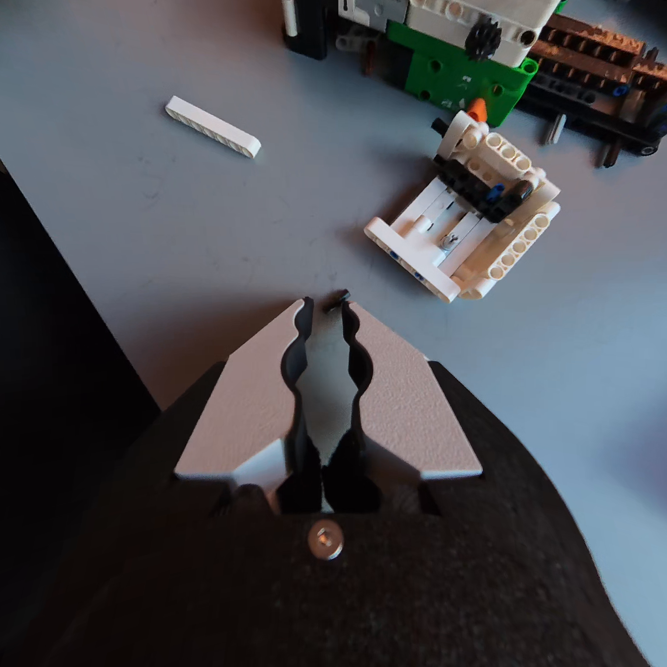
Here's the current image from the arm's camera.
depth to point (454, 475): 6 cm
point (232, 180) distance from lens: 16 cm
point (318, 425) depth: 15 cm
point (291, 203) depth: 16 cm
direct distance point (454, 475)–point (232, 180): 17 cm
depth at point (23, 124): 16 cm
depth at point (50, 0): 17 cm
